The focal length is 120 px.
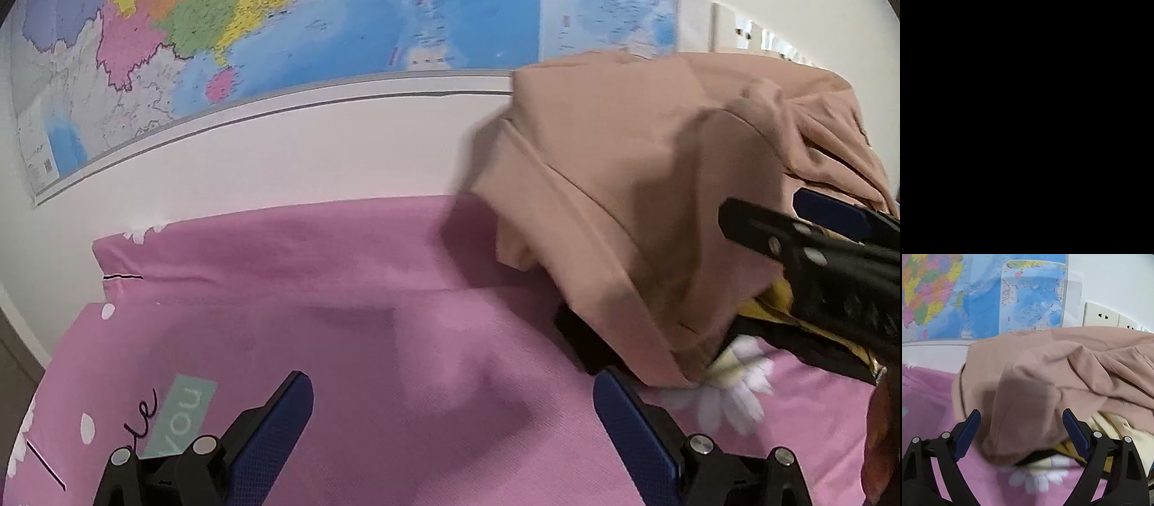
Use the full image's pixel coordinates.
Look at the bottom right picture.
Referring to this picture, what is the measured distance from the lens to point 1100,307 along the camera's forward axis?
17.8 centimetres

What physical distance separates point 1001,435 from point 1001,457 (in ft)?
0.21

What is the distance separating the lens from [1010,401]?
108 mm

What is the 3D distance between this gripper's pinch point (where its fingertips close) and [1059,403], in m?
0.04

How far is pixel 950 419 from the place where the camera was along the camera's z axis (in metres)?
0.23

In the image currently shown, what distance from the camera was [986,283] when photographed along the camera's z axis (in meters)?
0.18

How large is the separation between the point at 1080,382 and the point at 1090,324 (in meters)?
0.14

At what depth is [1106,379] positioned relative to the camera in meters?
0.14

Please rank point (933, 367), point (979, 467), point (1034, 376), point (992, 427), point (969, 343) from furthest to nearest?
point (933, 367), point (969, 343), point (979, 467), point (992, 427), point (1034, 376)

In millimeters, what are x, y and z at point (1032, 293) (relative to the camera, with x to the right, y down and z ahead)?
(12, -169, 190)

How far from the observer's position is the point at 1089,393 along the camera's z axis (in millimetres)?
141

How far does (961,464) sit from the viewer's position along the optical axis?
15.5 centimetres

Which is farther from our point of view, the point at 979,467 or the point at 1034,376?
the point at 979,467

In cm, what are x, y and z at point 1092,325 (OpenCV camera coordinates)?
(13.4, -11.1, 20.2)

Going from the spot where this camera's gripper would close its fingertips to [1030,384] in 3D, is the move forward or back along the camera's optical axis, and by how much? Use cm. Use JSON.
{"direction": "back", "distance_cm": 2.6}

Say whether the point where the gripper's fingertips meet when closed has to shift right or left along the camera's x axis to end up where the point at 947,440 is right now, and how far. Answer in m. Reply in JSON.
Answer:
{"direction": "left", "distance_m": 0.046}

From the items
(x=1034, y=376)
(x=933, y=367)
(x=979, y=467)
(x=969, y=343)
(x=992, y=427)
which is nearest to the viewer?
(x=1034, y=376)

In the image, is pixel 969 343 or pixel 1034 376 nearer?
pixel 1034 376

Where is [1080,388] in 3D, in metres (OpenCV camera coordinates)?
(0.068, 0.011, 0.142)

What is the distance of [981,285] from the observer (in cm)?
18.3

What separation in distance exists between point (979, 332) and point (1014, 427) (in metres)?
0.23

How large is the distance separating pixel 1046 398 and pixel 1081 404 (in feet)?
0.19

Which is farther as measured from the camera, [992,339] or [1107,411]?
[992,339]

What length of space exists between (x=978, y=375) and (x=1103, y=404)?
7.47 inches

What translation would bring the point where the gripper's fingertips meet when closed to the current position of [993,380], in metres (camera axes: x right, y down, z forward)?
(-0.043, -0.035, 0.038)

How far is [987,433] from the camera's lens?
158 millimetres

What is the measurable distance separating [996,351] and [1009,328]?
0.08 meters
